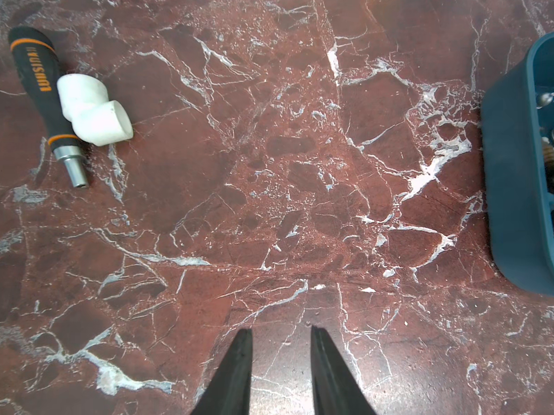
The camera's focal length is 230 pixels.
[INFO] depth to the pipe elbow located at column 93, row 111 (millimeters): 214
[INFO] camera depth of the table located at column 273, row 180 (millimeters): 247
[INFO] the table located at column 273, row 180 to the surface at column 237, row 248 dist (millimeters): 76
[INFO] depth of the surface at column 237, row 248 (millimeters): 233
[INFO] Euclidean the pipe elbow located at column 93, row 111–the surface at column 453, row 394 (millimeters): 421
[INFO] direct distance the surface at column 476, row 93–the surface at column 387, row 286 (millimeters): 249
[INFO] the surface at column 476, row 93 vs the surface at column 253, row 293 depth delta (millimeters): 52
